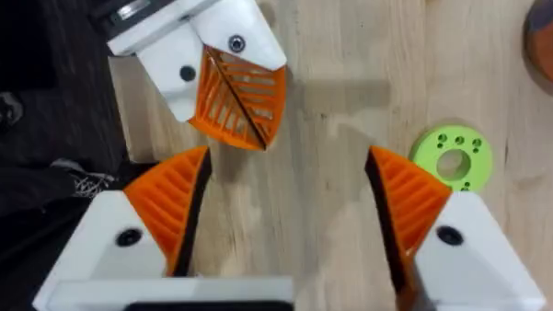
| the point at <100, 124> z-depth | 1.283 m |
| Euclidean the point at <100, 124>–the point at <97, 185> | 0.230 m |
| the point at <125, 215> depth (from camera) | 0.125 m |
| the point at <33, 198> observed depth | 1.079 m |
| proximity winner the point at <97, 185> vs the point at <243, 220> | the point at <243, 220> |
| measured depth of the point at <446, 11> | 0.359 m |
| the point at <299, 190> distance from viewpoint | 0.414 m |
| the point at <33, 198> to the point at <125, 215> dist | 1.198 m |
